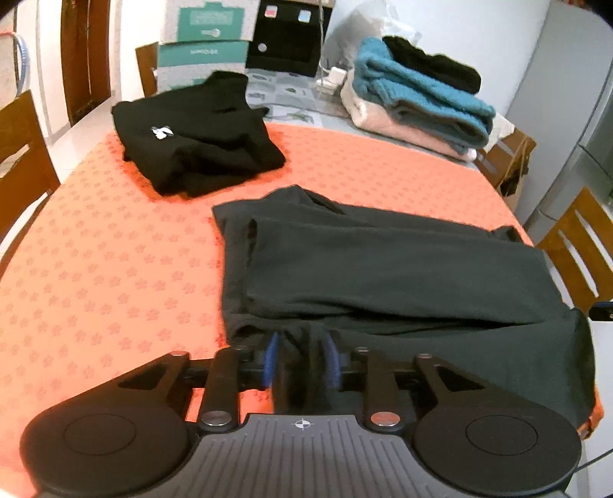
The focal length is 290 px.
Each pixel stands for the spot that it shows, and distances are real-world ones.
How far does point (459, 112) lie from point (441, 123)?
0.163 feet

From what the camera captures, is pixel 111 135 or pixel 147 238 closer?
pixel 147 238

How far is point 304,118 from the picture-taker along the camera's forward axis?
540mm

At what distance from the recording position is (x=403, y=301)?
9.28 inches

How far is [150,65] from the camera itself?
531 millimetres

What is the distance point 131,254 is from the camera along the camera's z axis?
9.57 inches

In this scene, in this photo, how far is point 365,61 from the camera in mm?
449

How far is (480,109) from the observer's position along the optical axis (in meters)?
0.455

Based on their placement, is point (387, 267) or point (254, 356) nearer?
point (254, 356)

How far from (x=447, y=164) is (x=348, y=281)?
475mm

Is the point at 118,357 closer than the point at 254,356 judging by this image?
No

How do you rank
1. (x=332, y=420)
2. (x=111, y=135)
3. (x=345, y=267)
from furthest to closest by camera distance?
1. (x=111, y=135)
2. (x=345, y=267)
3. (x=332, y=420)

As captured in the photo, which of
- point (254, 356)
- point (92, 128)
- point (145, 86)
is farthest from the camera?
point (92, 128)

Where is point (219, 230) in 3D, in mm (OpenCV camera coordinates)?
(-85, -37, 286)

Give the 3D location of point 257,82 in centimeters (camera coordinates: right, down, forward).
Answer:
(-12.4, -51.1, 67.4)

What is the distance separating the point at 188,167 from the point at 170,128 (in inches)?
4.04

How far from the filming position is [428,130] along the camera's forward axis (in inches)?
20.51

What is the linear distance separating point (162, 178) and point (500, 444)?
331 mm

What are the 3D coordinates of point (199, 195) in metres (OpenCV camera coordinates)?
(-0.119, -0.082, 0.312)

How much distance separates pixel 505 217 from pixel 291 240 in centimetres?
46.2

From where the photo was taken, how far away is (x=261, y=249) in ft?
0.789

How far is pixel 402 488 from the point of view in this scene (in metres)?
0.038

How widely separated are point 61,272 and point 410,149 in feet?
2.052
